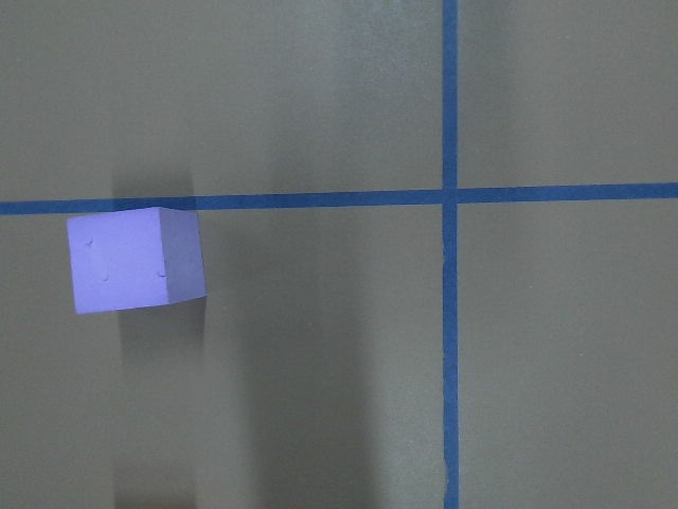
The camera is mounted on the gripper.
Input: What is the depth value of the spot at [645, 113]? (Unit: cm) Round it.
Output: Estimated at 33 cm.
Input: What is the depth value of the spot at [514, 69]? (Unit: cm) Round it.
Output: Estimated at 34 cm.
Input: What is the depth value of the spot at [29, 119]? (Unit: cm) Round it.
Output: Estimated at 37 cm.
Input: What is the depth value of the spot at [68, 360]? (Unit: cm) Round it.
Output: Estimated at 37 cm.
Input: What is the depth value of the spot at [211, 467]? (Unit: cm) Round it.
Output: Estimated at 36 cm.
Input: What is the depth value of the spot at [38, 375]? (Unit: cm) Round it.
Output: Estimated at 37 cm.
